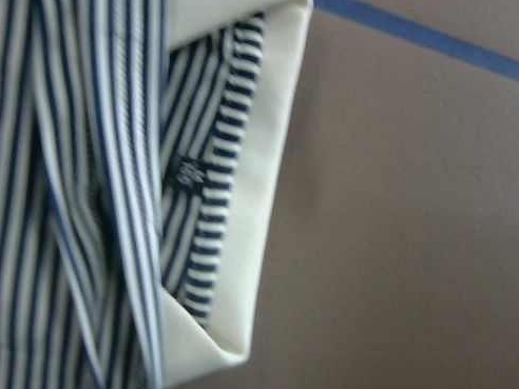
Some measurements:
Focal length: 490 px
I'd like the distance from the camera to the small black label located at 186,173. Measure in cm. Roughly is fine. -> Around 20 centimeters.
